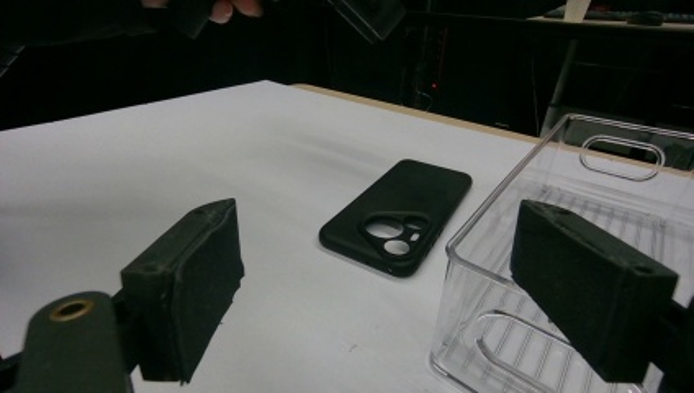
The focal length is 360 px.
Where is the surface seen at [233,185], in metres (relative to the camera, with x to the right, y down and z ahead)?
(-0.108, -0.009, 0.340)

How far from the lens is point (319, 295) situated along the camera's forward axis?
0.729 feet

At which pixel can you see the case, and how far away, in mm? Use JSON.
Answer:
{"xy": [401, 215], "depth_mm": 282}

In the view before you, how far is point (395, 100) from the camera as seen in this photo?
1754mm

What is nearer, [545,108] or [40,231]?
[40,231]

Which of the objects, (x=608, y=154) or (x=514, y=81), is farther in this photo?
(x=514, y=81)

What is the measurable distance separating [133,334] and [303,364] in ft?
0.449

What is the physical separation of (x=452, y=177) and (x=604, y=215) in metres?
0.132

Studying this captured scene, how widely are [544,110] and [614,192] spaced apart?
1587 millimetres

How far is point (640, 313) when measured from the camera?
0.063m

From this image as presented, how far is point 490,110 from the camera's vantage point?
6.184 ft

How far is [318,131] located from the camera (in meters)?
0.474

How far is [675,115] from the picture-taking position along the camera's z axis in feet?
4.503

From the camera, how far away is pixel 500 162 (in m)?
0.399

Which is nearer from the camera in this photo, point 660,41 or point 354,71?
point 660,41

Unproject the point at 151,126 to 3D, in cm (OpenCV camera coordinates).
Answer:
(-26.1, -9.2, 47.3)

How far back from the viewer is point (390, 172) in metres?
0.348

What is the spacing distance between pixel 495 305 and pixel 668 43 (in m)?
1.061
